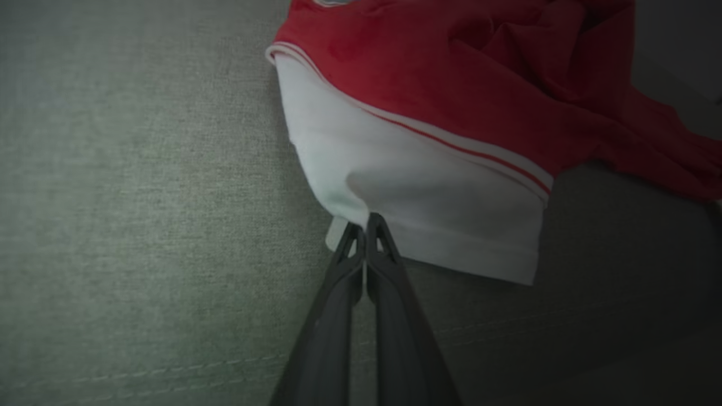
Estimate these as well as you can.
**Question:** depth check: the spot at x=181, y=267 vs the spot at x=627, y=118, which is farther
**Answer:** The spot at x=627, y=118

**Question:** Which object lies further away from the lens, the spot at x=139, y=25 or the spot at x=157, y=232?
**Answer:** The spot at x=139, y=25

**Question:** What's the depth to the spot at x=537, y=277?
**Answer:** 0.135 m

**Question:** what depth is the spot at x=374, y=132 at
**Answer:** 0.129 m

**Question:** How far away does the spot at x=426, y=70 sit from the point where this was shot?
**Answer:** 0.145 m

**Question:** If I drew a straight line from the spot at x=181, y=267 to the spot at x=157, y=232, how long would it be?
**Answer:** 0.016 m

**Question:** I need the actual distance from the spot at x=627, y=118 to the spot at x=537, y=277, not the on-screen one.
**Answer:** 0.138 m

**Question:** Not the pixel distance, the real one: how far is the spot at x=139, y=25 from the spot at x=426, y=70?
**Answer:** 0.158 m

